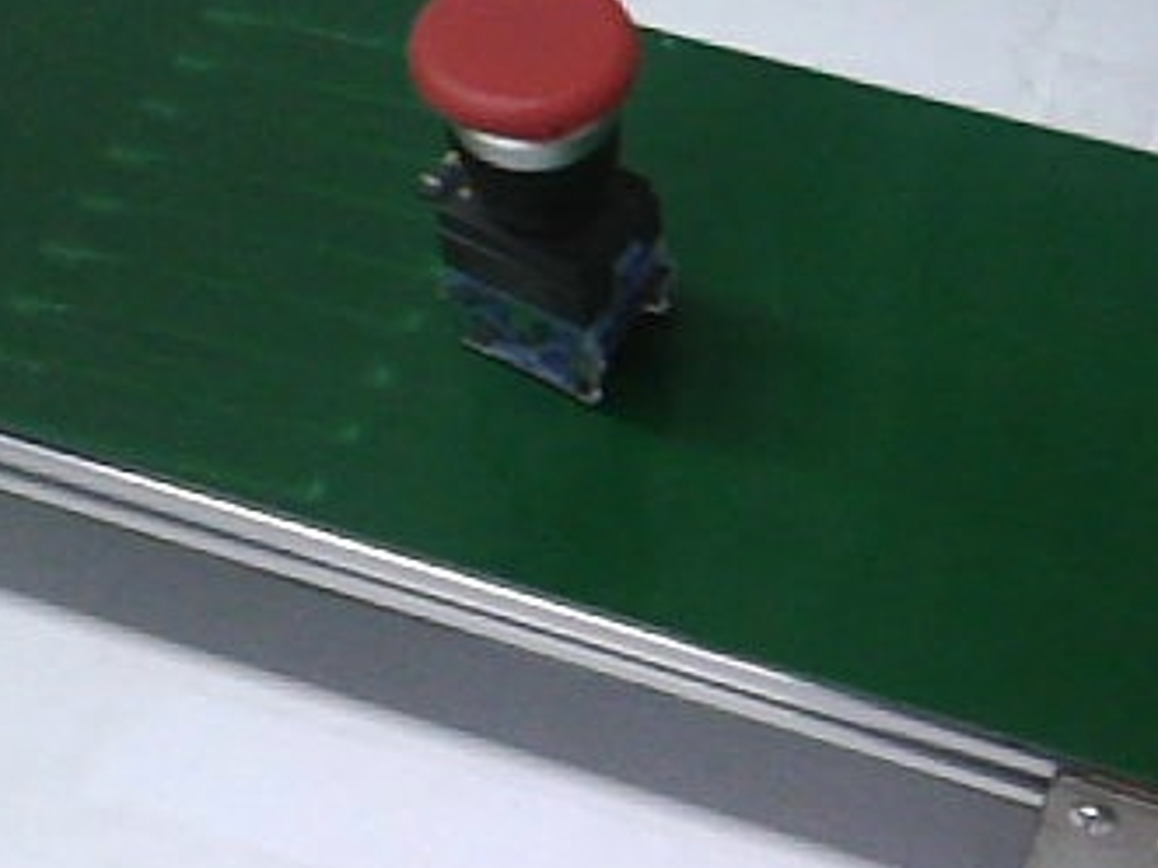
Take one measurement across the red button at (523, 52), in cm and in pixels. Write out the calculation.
True size ≈ 3.7 cm
Endpoints: (411, 52), (638, 52)
Size in the image = 638 - 411 = 227 px
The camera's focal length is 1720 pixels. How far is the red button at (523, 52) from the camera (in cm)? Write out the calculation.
Depth = focal length * true size / size in the image = 1720 * 3.7 / 227 = 28.0 cm
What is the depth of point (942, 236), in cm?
36.8
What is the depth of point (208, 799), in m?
0.38
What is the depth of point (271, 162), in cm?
37.5
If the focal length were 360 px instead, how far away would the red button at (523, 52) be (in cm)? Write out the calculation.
Depth = focal length * true size / size in the image = 360 * 3.7 / 227 = 5.9 cm
